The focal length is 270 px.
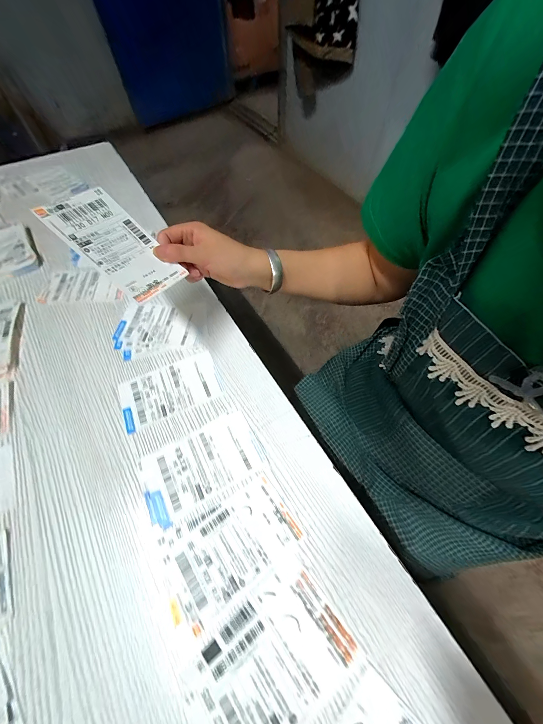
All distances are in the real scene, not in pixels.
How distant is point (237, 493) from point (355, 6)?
2.045 m

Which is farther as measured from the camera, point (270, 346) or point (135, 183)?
point (270, 346)

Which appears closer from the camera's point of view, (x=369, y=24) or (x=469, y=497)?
(x=469, y=497)

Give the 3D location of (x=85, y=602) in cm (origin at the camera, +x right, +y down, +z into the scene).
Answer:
(-17.4, 22.5, 25.1)

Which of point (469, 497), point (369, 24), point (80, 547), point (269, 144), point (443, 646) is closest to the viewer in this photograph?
point (443, 646)

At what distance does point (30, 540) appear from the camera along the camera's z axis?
0.276 metres

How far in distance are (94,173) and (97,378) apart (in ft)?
1.826

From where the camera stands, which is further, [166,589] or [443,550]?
[443,550]

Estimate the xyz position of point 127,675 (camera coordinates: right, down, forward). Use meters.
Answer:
(-0.123, 0.267, 0.229)

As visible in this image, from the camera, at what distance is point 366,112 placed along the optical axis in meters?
1.283

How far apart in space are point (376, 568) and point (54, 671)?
0.975 ft

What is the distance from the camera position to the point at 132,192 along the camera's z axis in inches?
25.18

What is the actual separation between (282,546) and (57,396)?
33.5 cm

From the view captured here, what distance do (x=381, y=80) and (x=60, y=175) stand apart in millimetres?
1416

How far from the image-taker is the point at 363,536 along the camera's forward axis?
11.01 inches

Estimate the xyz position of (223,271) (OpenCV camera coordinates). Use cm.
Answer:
(-5.7, -10.8, 32.0)

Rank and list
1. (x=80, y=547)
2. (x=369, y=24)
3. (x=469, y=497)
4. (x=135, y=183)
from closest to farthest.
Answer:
(x=80, y=547) < (x=469, y=497) < (x=135, y=183) < (x=369, y=24)

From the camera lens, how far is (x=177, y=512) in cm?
28.9

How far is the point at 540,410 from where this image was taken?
0.195 meters

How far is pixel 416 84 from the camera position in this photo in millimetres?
1208

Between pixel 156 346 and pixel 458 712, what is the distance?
47.8cm

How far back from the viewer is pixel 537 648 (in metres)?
0.715

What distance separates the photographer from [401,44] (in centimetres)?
111.1
